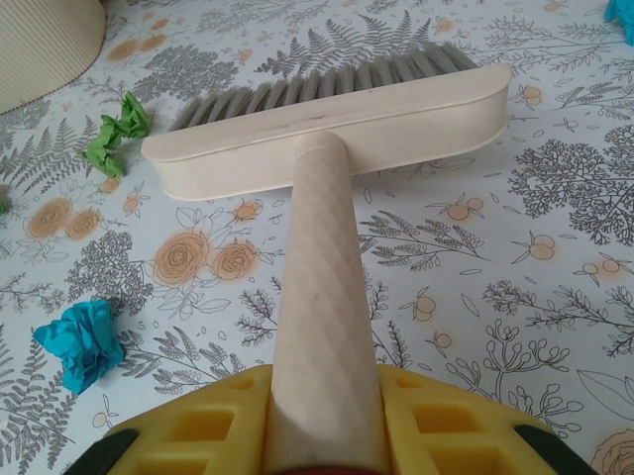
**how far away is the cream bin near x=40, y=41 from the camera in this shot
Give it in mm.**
397

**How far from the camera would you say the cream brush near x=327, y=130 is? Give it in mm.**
149

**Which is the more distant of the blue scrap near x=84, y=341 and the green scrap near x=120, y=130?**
green scrap

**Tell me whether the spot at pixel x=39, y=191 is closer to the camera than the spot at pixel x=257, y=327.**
no

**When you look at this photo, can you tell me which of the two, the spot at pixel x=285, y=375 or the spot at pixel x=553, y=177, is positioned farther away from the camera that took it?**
spot at pixel x=553, y=177

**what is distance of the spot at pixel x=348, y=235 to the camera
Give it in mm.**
107

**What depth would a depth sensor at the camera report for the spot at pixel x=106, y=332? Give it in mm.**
227

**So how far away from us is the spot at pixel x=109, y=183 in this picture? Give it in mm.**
322

